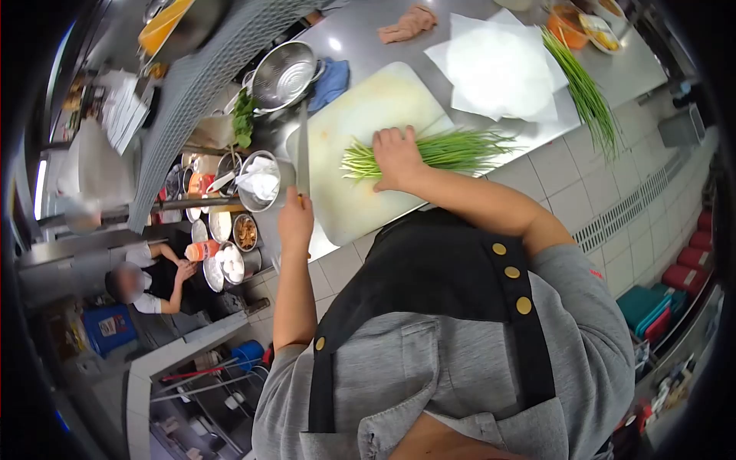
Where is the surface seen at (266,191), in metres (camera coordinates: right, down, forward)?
(-0.287, -0.106, 0.588)

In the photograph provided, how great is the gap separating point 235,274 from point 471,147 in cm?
80.5

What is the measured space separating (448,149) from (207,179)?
696mm

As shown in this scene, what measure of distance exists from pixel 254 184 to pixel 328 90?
32.2cm

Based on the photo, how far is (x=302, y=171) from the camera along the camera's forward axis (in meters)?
0.510

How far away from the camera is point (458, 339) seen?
6.81 inches

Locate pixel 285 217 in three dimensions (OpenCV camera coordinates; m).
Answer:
(-0.174, -0.025, 0.446)

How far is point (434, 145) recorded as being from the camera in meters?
0.447

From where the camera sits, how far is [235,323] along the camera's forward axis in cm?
158.4

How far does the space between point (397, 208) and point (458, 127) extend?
22.9 centimetres

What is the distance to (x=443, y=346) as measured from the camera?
0.177 metres

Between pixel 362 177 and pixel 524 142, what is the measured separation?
0.392m

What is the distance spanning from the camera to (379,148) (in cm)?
44.6

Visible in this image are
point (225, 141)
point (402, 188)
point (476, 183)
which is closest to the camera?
point (476, 183)

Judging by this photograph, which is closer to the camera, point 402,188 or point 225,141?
point 402,188

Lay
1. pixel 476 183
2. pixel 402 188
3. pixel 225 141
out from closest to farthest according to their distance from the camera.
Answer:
pixel 476 183, pixel 402 188, pixel 225 141

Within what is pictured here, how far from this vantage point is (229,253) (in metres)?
0.711

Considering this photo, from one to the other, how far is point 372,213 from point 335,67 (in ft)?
1.338

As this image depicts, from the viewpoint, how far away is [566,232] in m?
0.239

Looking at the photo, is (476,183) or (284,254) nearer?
(476,183)

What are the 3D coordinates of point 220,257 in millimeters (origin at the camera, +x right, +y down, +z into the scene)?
(-556, 99, 725)

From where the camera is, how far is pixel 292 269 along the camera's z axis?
412 millimetres

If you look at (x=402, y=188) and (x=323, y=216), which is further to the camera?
(x=323, y=216)
